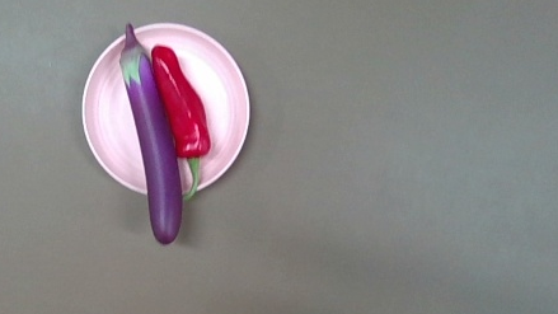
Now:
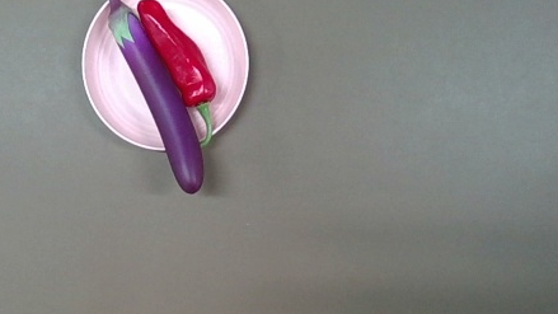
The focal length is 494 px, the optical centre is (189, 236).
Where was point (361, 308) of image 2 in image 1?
out of view
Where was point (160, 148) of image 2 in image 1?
[143, 190]
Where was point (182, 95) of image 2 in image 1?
[176, 146]
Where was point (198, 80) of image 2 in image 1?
[195, 135]
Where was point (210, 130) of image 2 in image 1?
[195, 184]
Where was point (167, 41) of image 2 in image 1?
[173, 90]
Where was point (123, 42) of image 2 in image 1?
[130, 81]
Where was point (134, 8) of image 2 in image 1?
[148, 50]
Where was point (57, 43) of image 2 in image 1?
[64, 62]
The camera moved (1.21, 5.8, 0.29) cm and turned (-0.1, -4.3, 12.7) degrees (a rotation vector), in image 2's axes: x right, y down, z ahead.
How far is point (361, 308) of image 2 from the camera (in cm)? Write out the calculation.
Match in image 1: out of view, so can't triangulate
Estimated depth ≈ 64.9 cm
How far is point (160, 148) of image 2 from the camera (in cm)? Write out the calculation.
Match in image 1: (143, 190)
Lens distortion: small
Corrected for the turn = (143, 190) rotated by (0.1, 4.3, -12.7) degrees = (171, 196)
Disparity in y = 196 − 148 = 48 px
Pixels from centre = 196 − 236 = -40 px
Depth = (focal length × move down − pixels from centre × move ahead) / disparity = (494 × 5.8 − (-40) × 0.29) / 48 = (2865.2 − (-11.6)) / 48 = 2876.8 / 48 = 59.9 cm
